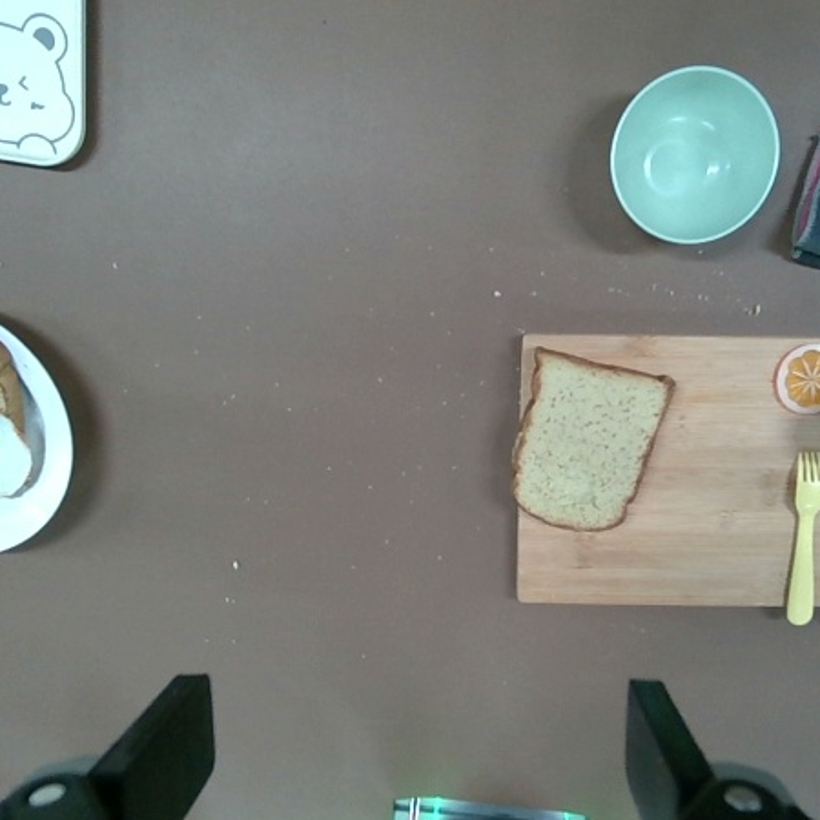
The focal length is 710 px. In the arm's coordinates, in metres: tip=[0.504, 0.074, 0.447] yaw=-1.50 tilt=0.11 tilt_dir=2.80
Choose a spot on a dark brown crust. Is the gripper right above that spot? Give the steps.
Dark brown crust: at (538, 350)
Where the gripper would land: (478, 396)
Error right in the picture ≈ 0.050 m
Error up in the picture ≈ 0.042 m
Picture right, in the arm's axes = (cos(yaw), sin(yaw)) = (cos(-1.50), sin(-1.50)) = (0.071, -0.997)
Picture up, in the arm's axes = (-sin(yaw), cos(yaw)) = (0.997, 0.071)
Move = error right * picture right + error up * picture up = 0.050 * (0.071, -0.997) + 0.042 * (0.997, 0.071) = (0.045, -0.047) m
Target = tip + move = (0.504, 0.074) + (0.045, -0.047) = (0.549, 0.027) m
Length of the move = sqrt(0.045^2 + (-0.047)^2) = 0.065 m
Lined up (within 0.02 m)? 0.065 >= 0.02, so no
